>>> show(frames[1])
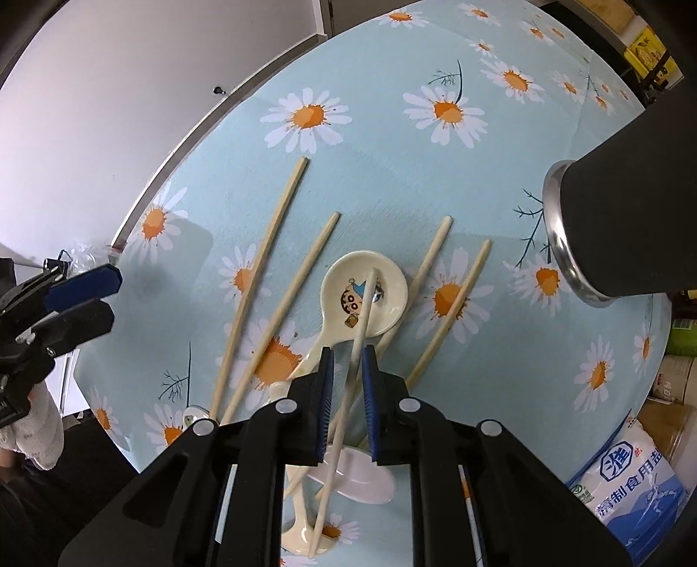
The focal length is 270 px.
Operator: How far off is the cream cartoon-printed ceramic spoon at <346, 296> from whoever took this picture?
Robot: 5.5 in
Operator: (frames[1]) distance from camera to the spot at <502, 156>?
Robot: 5.8 in
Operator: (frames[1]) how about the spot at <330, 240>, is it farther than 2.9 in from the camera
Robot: yes
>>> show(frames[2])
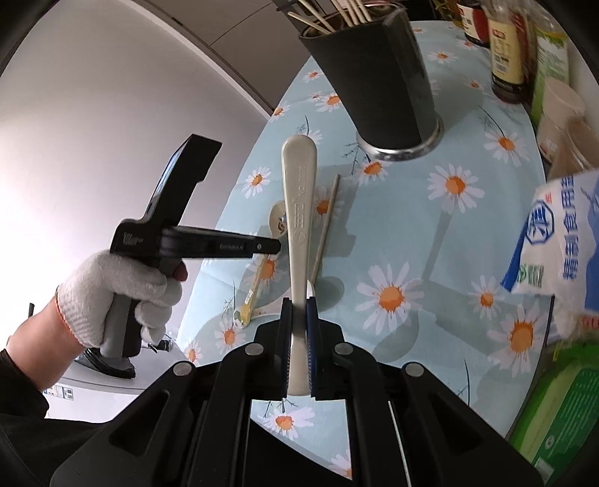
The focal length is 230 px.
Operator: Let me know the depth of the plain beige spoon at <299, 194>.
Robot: 4.1 in
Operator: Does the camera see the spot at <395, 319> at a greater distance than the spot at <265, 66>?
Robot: no
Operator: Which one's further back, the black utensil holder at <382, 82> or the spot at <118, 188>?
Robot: the spot at <118, 188>
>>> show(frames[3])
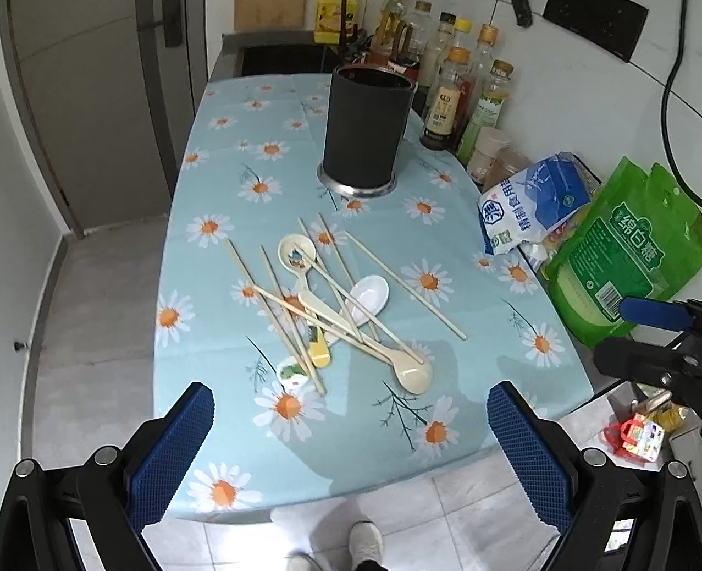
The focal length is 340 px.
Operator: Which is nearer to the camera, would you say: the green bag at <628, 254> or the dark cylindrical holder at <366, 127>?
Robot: the green bag
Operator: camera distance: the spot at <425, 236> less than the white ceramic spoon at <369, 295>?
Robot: no
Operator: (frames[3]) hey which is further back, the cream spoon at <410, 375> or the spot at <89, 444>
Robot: the spot at <89, 444>
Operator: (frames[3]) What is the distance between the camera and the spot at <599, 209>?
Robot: 12.7 in
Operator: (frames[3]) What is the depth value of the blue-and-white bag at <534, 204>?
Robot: 16.1 in
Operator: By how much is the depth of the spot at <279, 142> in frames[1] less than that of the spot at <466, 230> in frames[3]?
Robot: 11.8 in
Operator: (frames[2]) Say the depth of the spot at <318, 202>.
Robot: 11.0 in
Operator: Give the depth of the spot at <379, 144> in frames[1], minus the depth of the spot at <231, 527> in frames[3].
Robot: -27.4 in
